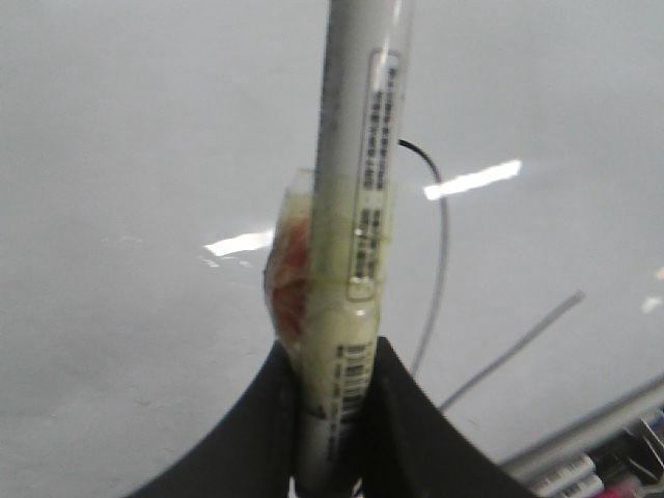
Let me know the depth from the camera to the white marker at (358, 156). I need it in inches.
3.3 inches
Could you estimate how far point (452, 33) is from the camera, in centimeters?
30.2 centimeters
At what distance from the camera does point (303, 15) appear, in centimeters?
25.9 centimeters
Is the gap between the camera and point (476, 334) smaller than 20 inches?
yes
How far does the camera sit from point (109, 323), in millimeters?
219 millimeters
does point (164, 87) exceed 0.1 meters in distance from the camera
yes
